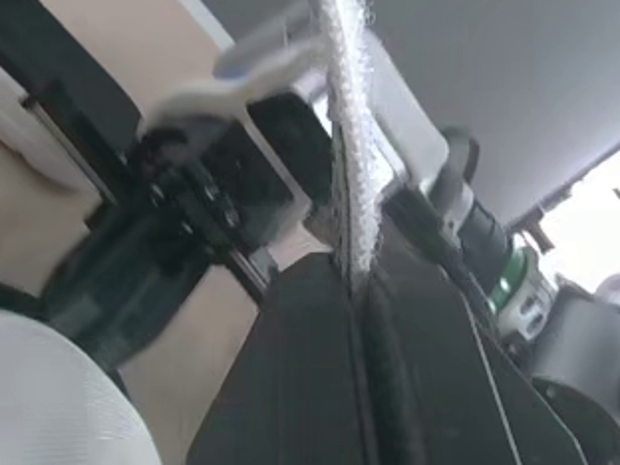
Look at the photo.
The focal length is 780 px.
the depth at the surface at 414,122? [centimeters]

23.3 cm

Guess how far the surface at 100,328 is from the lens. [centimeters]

21.6 cm

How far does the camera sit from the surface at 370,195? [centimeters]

8.4 cm

